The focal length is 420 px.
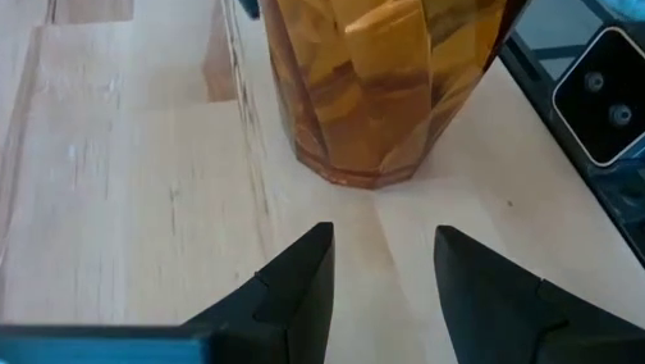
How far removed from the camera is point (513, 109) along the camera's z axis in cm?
19.8

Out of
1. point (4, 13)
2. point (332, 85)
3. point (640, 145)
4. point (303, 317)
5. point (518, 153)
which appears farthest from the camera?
point (4, 13)

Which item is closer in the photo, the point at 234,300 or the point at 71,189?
the point at 234,300

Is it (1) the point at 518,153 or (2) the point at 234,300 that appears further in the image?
(1) the point at 518,153

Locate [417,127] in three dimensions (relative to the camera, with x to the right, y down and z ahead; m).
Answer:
(0.031, -0.018, 0.133)

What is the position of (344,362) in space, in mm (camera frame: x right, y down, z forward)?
(7, 57, 132)

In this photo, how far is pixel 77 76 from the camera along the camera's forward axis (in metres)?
0.194

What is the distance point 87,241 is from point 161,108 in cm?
6.5

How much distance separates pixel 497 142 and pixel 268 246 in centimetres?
11.3

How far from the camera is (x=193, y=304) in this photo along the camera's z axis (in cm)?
14.0

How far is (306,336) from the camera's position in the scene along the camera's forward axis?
6.9 cm

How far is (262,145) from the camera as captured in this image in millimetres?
178

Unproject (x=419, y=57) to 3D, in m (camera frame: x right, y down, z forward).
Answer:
(0.025, -0.033, 0.107)

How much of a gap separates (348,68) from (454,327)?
0.231ft

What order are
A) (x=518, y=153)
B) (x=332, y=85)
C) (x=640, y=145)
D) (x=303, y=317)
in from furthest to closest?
(x=518, y=153)
(x=640, y=145)
(x=332, y=85)
(x=303, y=317)

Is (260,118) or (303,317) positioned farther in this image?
(260,118)

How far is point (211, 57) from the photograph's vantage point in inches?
8.12

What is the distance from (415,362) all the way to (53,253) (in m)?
0.127

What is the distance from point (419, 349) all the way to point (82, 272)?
4.52 inches

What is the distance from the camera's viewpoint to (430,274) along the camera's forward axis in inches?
5.87

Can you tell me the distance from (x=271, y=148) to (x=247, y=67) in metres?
0.051

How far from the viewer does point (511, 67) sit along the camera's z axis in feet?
0.705

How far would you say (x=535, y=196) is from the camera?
17.0 cm
